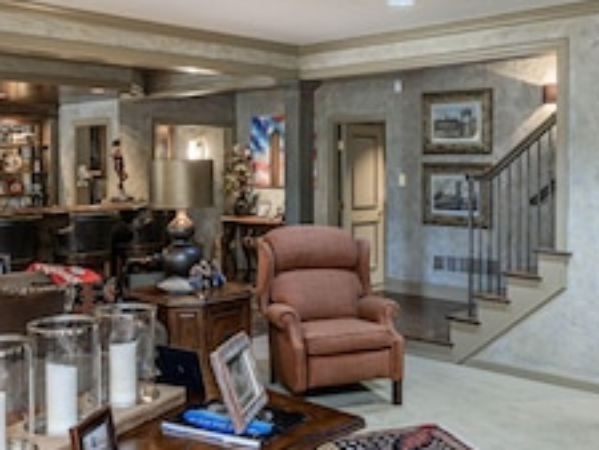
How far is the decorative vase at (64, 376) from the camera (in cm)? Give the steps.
Edges: (61, 314), (67, 438)
True size ≈ 38.8 cm
Size in pixels = √((67 - 61)² + (438 - 314)²) = 124 px
Focal length ≈ 780 px
Distance from the camera = focal length · true size / size in pixels = 780 · 38.8 / 124 = 244.1 cm
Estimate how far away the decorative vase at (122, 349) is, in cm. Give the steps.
Edges: (120, 302), (130, 408)
True size ≈ 37.0 cm
Size in pixels = √((130 - 120)² + (408 - 302)²) = 106 px
Distance from the camera = focal length · true size / size in pixels = 780 · 37.0 / 106 = 272.3 cm
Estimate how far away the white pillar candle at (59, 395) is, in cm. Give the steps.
Edges: (61, 363), (62, 436)
True size ≈ 22.6 cm
Size in pixels = √((62 - 61)² + (436 - 363)²) = 73 px
Distance from the camera = focal length · true size / size in pixels = 780 · 22.6 / 73 = 241.5 cm
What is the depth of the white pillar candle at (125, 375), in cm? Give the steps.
Edges: (123, 341), (124, 408)
True size ≈ 23.2 cm
Size in pixels = √((124 - 123)² + (408 - 341)²) = 67 px
Distance from the camera = focal length · true size / size in pixels = 780 · 23.2 / 67 = 270.1 cm
